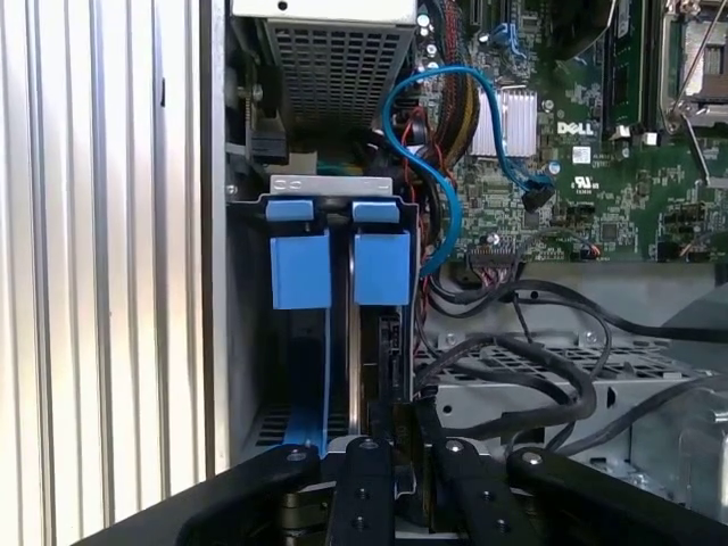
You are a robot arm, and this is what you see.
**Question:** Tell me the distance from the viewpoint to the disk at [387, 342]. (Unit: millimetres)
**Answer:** about 172 millimetres

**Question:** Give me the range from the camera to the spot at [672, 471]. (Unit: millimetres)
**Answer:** about 209 millimetres

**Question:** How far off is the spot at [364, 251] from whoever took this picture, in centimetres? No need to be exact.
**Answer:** about 16 centimetres

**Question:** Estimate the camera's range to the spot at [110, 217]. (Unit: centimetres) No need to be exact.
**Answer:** about 30 centimetres

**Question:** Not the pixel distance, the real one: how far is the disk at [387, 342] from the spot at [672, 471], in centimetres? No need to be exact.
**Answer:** about 16 centimetres

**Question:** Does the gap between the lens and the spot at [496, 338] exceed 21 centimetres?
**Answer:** yes

